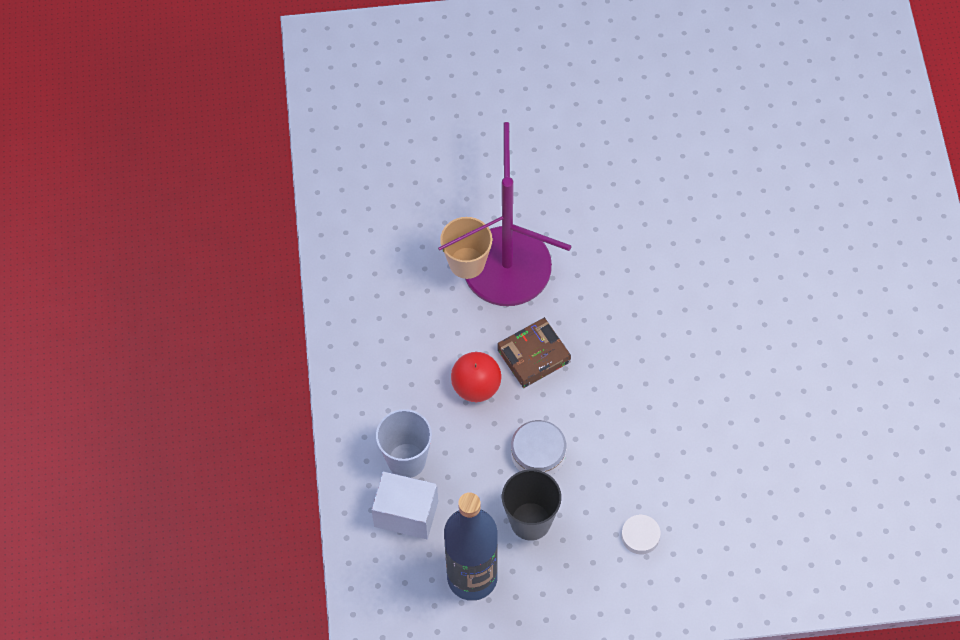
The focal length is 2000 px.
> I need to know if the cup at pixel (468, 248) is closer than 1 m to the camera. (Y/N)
N.
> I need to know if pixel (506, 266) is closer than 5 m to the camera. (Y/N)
Y.
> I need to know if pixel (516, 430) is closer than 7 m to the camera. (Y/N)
Y.
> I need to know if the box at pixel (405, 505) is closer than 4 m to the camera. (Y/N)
Y.
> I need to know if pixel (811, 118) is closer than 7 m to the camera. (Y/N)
Y.
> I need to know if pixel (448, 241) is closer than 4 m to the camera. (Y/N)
Y.
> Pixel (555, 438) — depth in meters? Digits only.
3.06
